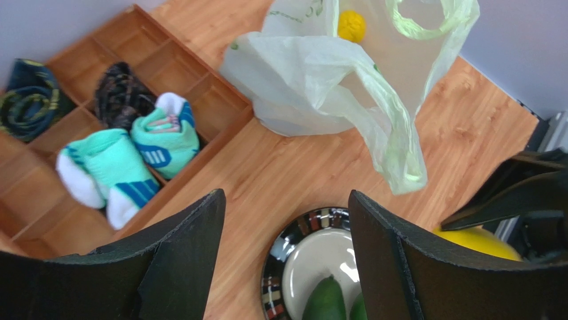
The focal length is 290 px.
[request] If you ran np.flipud on the photo, which side would the wooden compartment box located at (52, 228) appear on, left or right?
[reply] Left
[request] When packing items in order from the camera's right side to its left side, would the gripper be packed before the teal-and-white sock located at (168, 149)?
[reply] Yes
